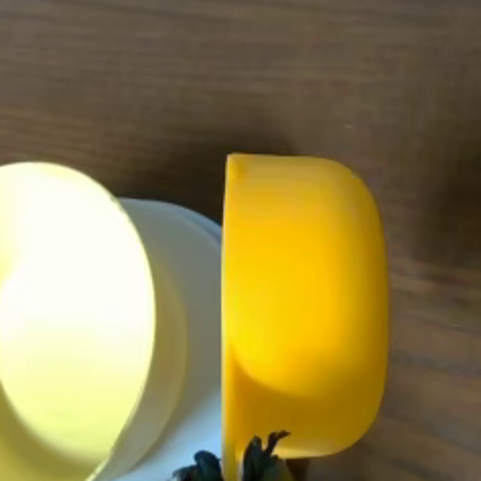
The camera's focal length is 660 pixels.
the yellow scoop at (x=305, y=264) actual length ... 63 mm
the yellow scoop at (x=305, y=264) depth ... 124 mm
